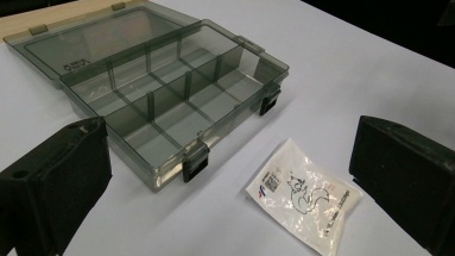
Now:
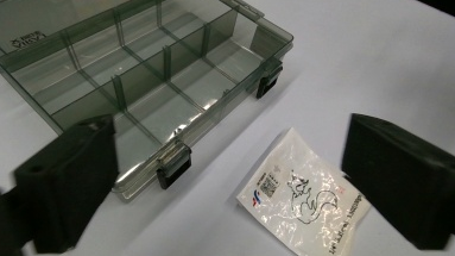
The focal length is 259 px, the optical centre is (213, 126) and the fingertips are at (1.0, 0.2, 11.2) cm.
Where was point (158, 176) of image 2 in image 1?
[183, 169]
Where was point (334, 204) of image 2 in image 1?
[326, 198]
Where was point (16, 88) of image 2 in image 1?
[73, 99]
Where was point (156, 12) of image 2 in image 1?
[176, 46]
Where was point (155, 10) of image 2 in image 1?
[176, 44]
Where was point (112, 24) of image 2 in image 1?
[143, 54]
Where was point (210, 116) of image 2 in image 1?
[224, 124]
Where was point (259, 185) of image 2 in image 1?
[264, 182]
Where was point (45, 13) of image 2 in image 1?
[87, 46]
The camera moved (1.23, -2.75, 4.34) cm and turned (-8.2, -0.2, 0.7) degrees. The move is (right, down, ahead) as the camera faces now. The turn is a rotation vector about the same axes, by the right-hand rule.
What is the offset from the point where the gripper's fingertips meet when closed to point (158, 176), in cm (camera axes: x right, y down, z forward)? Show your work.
In image 1: (183, 169)
Lens distortion: small
Corrected for the turn = (183, 169) rotated by (8.2, 0.2, -0.7) degrees = (185, 132)
Disparity in y = 132 - 176 = -44 px
Pixels from centre = 132 - 126 = 6 px
Depth = (focal length · move down - pixels from centre · move ahead) / disparity = (259 · (-2.75) - 6 · 4.34) / (-44) = (-712.25 - 26.04) / (-44) = -738.29 / (-44) = 16.8 cm
Right of the camera = (x - centre x) · depth / focal length = (158 - 213) · 16.8 / 259 = -3.6 cm
Down from the camera = (y - centre y) · depth / focal length = (176 - 126) · 16.8 / 259 = 3.2 cm
Offset = (right, down, depth) - fingertips = (-3.6, 3.2, 16.8) - (1.0, 0.2, 11.2) = (-4.6, 3.0, 5.6) cm
Is that point where the fingertips would close? no
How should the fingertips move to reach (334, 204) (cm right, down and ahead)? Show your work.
In image 1: (326, 198)
Lens distortion: small
Corrected for the turn = (326, 198) rotated by (8.2, 0.2, -0.7) degrees = (324, 158)
Disparity in y = 158 - 204 = -46 px
Pixels from centre = 158 - 126 = 32 px
Depth = (focal length · move down - pixels from centre · move ahead) / disparity = (259 · (-2.75) - 32 · 4.34) / (-46) = (-712.25 - 138.88) / (-46) = -851.13 / (-46) = 18.5 cm
Right of the camera = (x - centre x) · depth / focal length = (334 - 213) · 18.5 / 259 = 8.6 cm
Down from the camera = (y - centre y) · depth / focal length = (204 - 126) · 18.5 / 259 = 5.6 cm
Offset = (right, down, depth) - fingertips = (8.6, 5.6, 18.5) - (1.0, 0.2, 11.2) = (7.6, 5.4, 7.3) cm
Is that point where the fingertips would close? no
